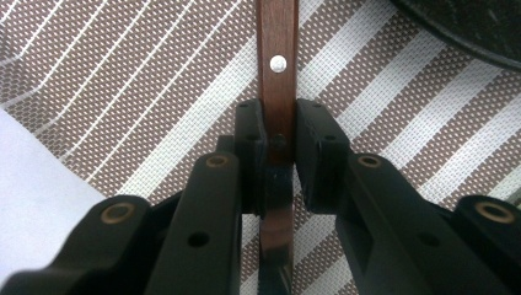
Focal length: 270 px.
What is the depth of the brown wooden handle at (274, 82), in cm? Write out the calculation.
Real size ≈ 1.2 cm
Edges: (259, 82), (295, 82)
Size in pixels = 295 - 259 = 36 px
Depth = focal length · real size / size in pixels = 270 · 1.2 / 36 = 9.0 cm
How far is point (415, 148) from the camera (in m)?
0.105
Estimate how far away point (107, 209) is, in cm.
6.4
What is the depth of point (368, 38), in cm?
9.7
